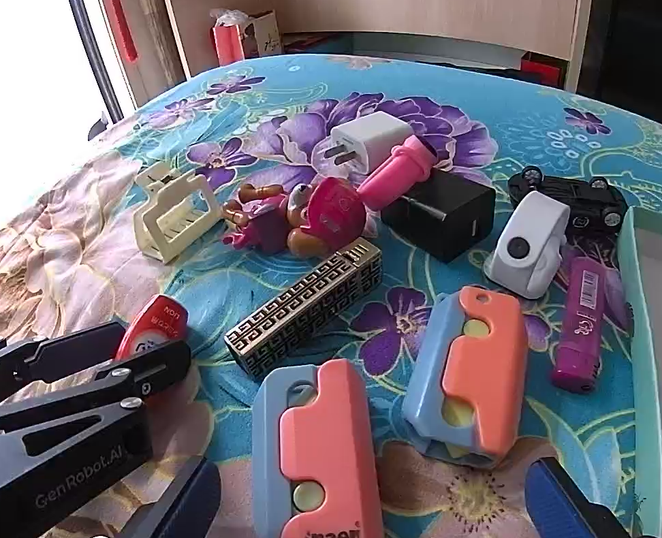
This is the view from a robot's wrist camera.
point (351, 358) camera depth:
0.172 meters
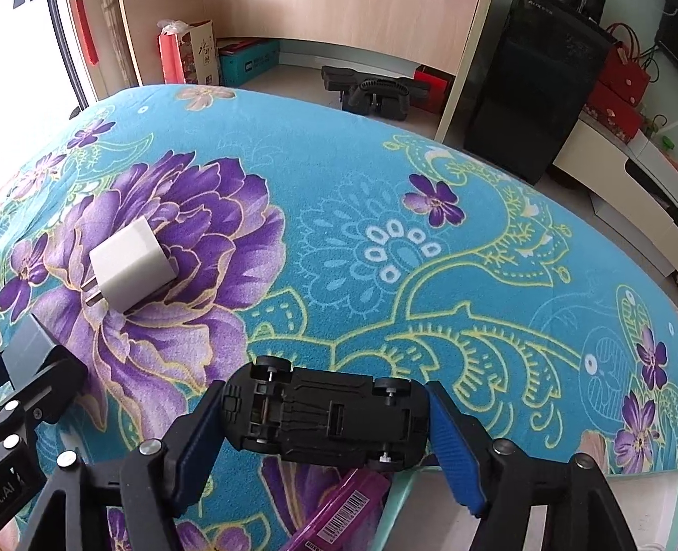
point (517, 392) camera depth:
0.141 meters
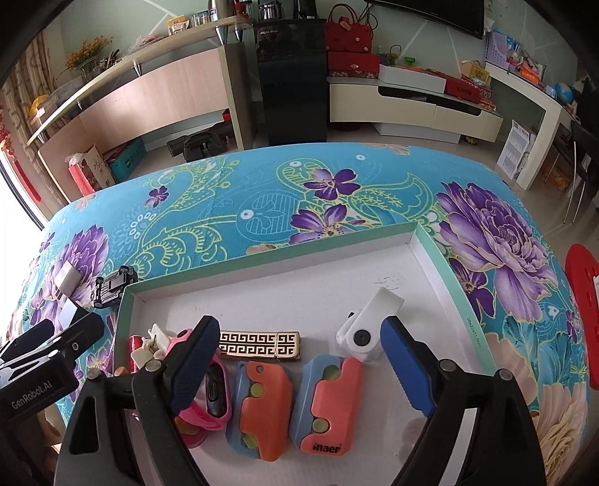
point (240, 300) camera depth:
0.194 meters
